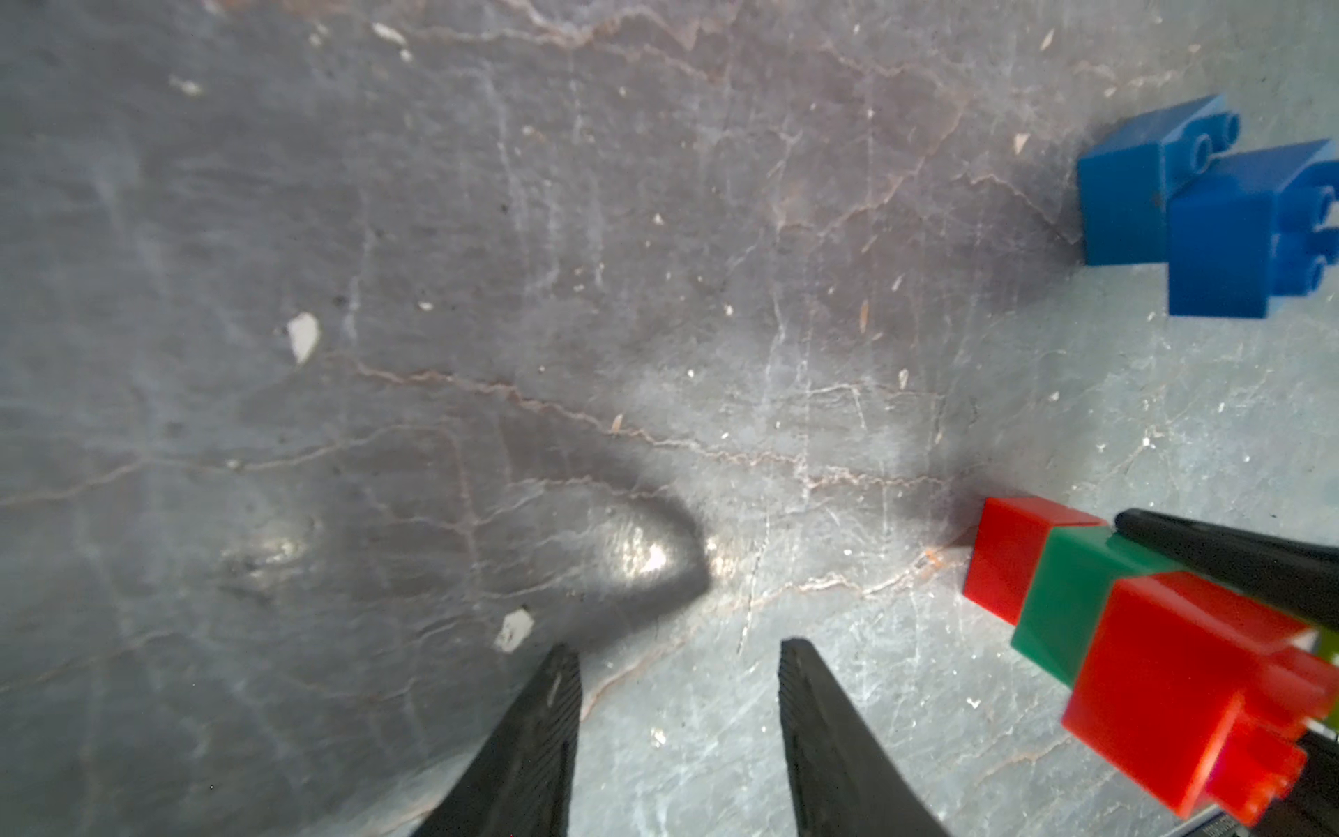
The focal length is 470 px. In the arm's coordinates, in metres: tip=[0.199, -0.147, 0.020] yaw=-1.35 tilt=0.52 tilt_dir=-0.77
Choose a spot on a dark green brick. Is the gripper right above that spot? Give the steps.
Dark green brick: at (1072, 601)
Going straight down, the gripper lands at: (655, 639)
Offset right in the picture ≈ 0.098 m
Offset up in the picture ≈ 0.000 m
Picture right, in the arm's axes = (cos(yaw), sin(yaw)) = (cos(-1.35), sin(-1.35)) = (0.219, -0.976)
Picture up, in the arm's axes = (-sin(yaw), cos(yaw)) = (0.976, 0.219)
Move = offset right × picture right + offset up × picture up = 0.098 × (0.219, -0.976) + 0.000 × (0.976, 0.219) = (0.021, -0.096) m
Target = tip + move = (0.199, -0.147) + (0.021, -0.096) = (0.220, -0.243) m
Length of the move = √(0.021² + (-0.096)²) = 0.098 m
Lined up (within 0.02 m)? 0.098 ≥ 0.02, so no
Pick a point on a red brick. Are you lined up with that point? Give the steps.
Red brick: at (1016, 559)
Going straight down, the gripper lands at: (655, 639)
Offset right in the picture ≈ 0.109 m
Offset up in the picture ≈ -0.001 m
Picture right, in the arm's axes = (cos(yaw), sin(yaw)) = (cos(-1.35), sin(-1.35)) = (0.219, -0.976)
Picture up, in the arm's axes = (-sin(yaw), cos(yaw)) = (0.976, 0.219)
Move = offset right × picture right + offset up × picture up = 0.109 × (0.219, -0.976) + (-0.001) × (0.976, 0.219) = (0.023, -0.107) m
Target = tip + move = (0.199, -0.147) + (0.023, -0.107) = (0.222, -0.254) m
Length of the move = √(0.023² + (-0.107)²) = 0.109 m
Lined up (within 0.02 m)? 0.109 ≥ 0.02, so no
